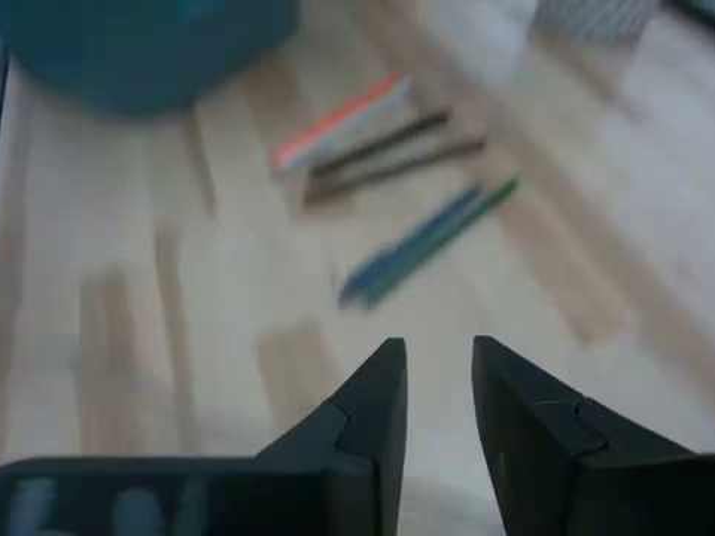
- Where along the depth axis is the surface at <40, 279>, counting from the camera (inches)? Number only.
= 11.9
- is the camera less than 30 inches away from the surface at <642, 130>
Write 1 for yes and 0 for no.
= 1
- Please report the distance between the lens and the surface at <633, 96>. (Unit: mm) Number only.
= 450
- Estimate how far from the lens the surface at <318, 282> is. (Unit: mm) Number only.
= 302
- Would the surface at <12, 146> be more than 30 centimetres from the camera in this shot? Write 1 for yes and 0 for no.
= 1
